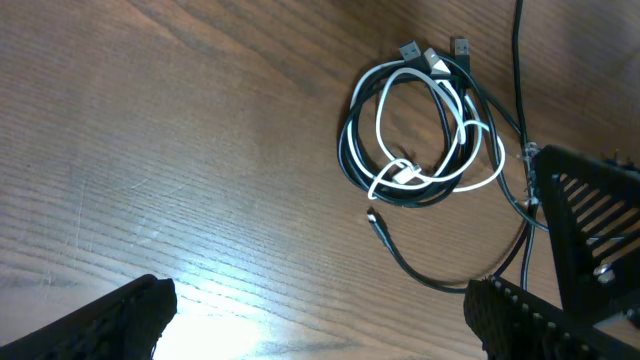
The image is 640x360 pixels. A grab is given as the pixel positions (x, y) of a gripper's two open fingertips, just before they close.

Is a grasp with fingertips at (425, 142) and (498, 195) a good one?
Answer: Yes

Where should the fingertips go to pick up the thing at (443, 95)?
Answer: [[435, 145], [472, 202]]

